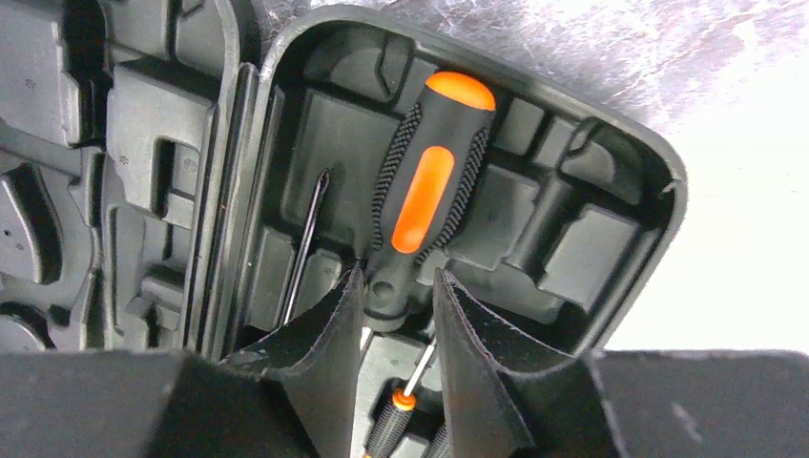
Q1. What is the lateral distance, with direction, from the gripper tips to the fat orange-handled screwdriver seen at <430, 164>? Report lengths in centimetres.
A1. Right: 1.0 cm

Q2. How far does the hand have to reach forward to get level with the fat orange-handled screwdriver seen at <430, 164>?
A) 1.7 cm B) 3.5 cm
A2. A)

